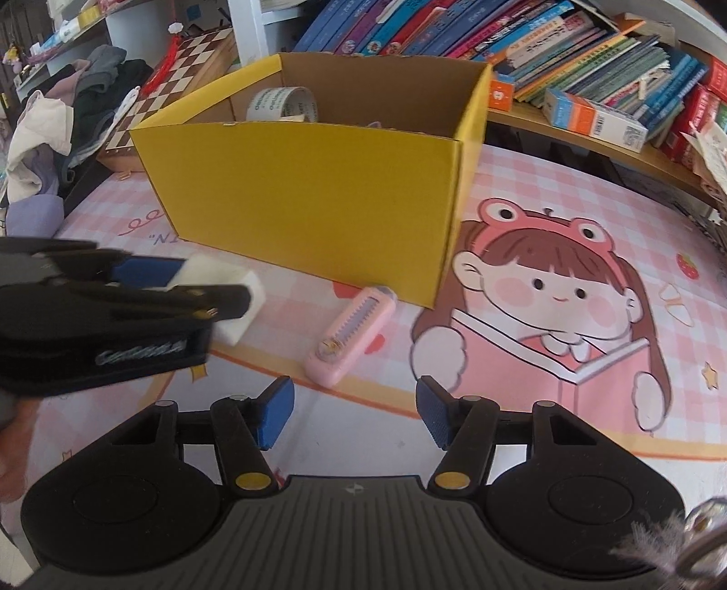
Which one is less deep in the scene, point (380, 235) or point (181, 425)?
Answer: Point (181, 425)
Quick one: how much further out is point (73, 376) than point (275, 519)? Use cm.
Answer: 2.2cm
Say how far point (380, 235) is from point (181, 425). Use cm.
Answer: 14.1cm
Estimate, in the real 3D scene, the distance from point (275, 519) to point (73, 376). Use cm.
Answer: 7.0cm
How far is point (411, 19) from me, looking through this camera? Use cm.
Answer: 33.3cm
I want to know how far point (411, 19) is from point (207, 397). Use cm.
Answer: 49.4cm
